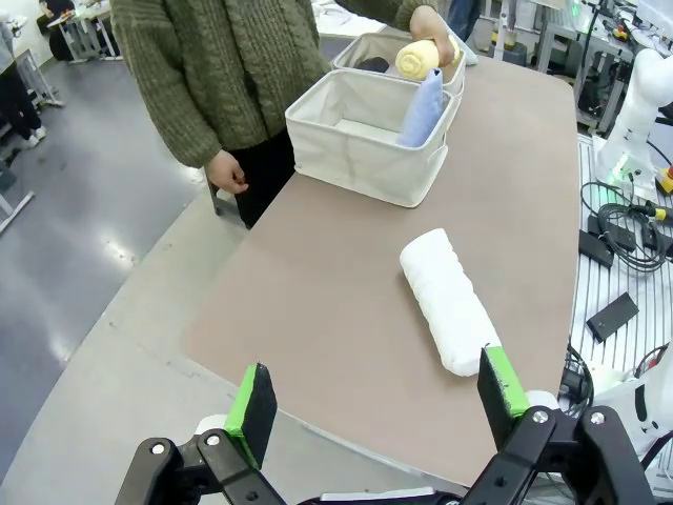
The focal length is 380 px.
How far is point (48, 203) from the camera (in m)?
2.191
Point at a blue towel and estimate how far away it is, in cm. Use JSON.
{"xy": [426, 107], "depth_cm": 65.8}
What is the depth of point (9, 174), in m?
2.486
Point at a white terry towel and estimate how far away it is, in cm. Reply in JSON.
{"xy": [461, 326], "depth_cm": 49.2}
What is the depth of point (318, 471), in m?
1.182
